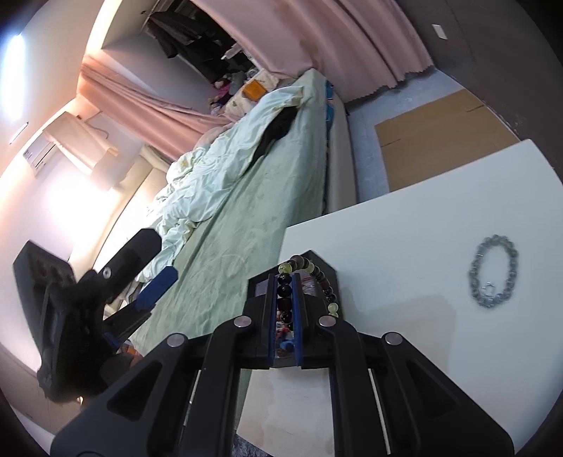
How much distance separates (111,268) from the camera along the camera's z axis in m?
0.088

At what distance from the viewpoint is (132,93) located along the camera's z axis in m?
1.450

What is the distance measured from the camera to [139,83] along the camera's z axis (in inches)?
58.23

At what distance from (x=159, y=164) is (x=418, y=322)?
8.857 ft

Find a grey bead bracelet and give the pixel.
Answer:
[493,277]

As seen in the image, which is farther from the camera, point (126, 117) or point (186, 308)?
point (126, 117)

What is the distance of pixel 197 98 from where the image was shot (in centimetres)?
195.4

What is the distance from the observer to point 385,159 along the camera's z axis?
95.2 centimetres

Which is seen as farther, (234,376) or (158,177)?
(158,177)

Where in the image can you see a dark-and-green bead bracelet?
(285, 289)

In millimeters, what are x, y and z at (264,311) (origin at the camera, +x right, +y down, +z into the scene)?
(-7, 37, 88)

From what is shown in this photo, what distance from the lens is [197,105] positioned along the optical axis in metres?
1.923

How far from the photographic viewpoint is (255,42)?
3.335 feet

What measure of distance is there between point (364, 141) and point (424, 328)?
3.971 ft

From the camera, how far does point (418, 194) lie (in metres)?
0.239

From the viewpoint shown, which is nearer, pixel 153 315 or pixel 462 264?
pixel 462 264

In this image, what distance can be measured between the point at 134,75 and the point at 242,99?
4.139ft

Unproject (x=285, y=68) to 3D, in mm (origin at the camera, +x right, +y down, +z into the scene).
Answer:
(26, -1045, 1162)

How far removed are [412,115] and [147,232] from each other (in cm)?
133.4
